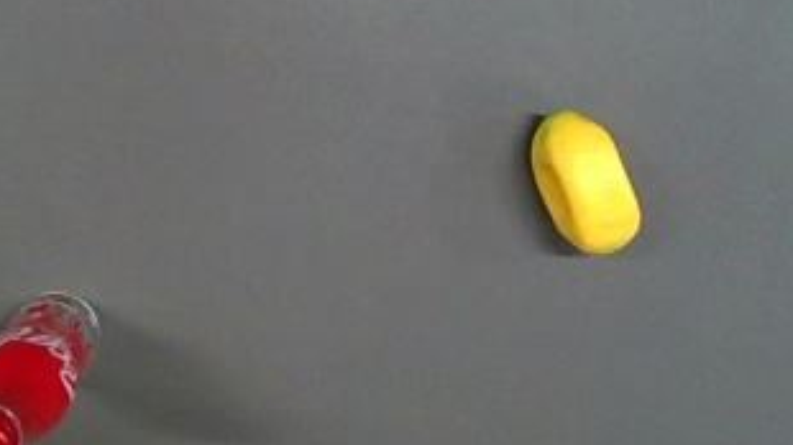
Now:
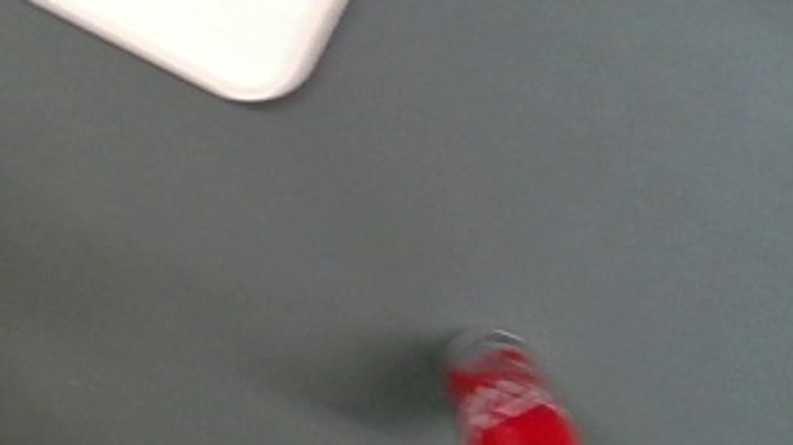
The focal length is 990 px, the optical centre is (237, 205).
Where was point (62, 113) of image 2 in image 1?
out of view
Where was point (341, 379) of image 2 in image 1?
out of view
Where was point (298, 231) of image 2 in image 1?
out of view
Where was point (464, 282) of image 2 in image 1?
out of view
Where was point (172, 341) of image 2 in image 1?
out of view
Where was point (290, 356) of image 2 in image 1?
out of view
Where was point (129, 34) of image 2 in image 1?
out of view
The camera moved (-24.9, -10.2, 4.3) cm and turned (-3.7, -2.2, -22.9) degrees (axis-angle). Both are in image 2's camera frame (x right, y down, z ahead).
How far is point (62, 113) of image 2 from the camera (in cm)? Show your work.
Same point in image 1: out of view, so can't triangulate
Depth by eye ≈ 56.6 cm
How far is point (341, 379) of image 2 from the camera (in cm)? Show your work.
Same point in image 1: out of view, so can't triangulate
Depth by eye ≈ 58.2 cm
